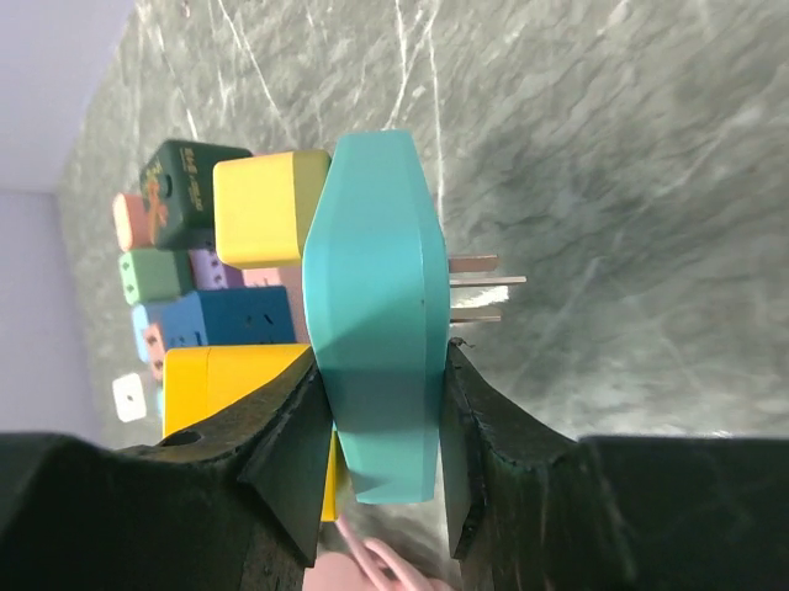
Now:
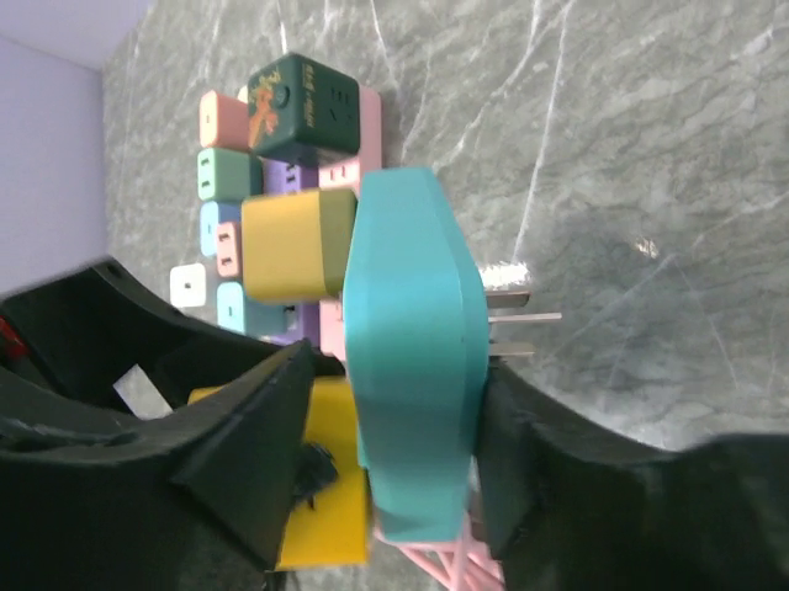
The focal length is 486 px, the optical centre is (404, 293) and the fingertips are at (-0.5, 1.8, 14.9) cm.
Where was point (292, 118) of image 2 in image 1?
[179, 206]
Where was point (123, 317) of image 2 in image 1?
out of view
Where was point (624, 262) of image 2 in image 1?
[549, 279]
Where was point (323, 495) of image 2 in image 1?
out of view
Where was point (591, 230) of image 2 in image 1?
[508, 252]
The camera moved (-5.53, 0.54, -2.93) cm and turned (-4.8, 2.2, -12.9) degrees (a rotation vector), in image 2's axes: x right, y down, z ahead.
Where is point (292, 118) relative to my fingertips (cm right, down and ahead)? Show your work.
In image 1: (179, 206)
Lens distortion: small
With the camera's turn undone = (179, 206) rotated by (4.8, -2.2, 12.9) degrees = (182, 109)
Disparity in x = 182 - 292 = -110 px
Pixels from centre = 182 - 404 = -222 px
Depth = (focal length * move right - pixels from centre * move ahead) / disparity = (486 * (-5.53) - (-222) * (-2.93)) / (-110) = (-2687.58 - 650.46) / (-110) = -3338.04 / (-110) = 30.3 cm
Right of the camera = (x - centre x) * depth / focal length = (292 - 404) * 30.3 / 486 = -7.0 cm
Down from the camera = (y - centre y) * depth / focal length = (118 - 293) * 30.3 / 486 = -10.9 cm
Offset = (right, down, depth) - fingertips = (-7.0, -10.9, 30.3) - (-0.5, 1.8, 14.9) = (-6.5, -12.7, 15.4) cm
If I closed now, would that point be between the fingertips? no
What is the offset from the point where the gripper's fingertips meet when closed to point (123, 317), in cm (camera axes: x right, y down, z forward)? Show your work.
In image 1: out of view, so can't triangulate
Depth: about 20.9 cm
Right of the camera = (x - centre x) * depth / focal length = (123 - 404) * 20.9 / 486 = -12.1 cm
Down from the camera = (y - centre y) * depth / focal length = (317 - 293) * 20.9 / 486 = 1.0 cm
Offset = (right, down, depth) - fingertips = (-12.1, 1.0, 20.9) - (-0.5, 1.8, 14.9) = (-11.6, -0.8, 6.0) cm
If I closed now, would that point be between the fingertips? no
